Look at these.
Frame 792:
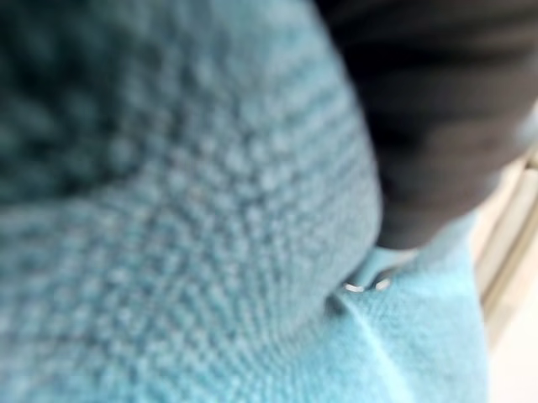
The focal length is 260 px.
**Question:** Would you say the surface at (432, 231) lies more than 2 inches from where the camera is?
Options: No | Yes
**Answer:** Yes

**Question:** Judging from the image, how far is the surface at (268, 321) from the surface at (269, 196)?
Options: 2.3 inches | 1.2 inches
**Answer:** 1.2 inches

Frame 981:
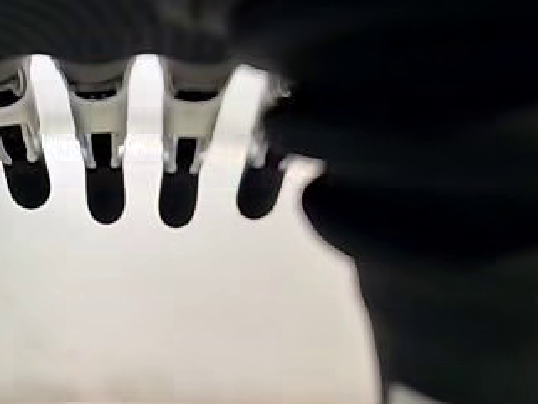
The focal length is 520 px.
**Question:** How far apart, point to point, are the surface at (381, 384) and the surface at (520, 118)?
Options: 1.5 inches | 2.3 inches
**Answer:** 1.5 inches

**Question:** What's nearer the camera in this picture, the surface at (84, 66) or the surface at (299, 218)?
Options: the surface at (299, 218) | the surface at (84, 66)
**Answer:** the surface at (84, 66)

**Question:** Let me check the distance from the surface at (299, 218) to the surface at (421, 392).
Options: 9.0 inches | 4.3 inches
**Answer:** 9.0 inches

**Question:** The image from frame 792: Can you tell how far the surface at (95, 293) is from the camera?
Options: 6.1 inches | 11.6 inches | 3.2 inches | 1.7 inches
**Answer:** 1.7 inches

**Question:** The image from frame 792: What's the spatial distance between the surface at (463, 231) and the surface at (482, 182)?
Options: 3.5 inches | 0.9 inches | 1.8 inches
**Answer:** 1.8 inches

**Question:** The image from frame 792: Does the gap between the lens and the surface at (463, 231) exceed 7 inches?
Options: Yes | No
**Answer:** No

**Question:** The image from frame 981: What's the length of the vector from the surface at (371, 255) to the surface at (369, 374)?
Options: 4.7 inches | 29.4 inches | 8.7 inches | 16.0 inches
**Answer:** 8.7 inches

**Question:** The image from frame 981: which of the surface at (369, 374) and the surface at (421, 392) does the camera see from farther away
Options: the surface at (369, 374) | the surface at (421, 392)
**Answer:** the surface at (369, 374)

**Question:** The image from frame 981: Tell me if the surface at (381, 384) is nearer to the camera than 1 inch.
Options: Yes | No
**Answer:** No

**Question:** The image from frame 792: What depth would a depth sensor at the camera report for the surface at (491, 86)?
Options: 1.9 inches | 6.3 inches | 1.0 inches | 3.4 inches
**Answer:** 1.9 inches

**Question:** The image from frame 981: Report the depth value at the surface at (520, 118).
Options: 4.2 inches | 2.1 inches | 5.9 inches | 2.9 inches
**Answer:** 2.1 inches

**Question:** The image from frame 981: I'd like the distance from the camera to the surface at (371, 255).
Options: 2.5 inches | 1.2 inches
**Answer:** 2.5 inches

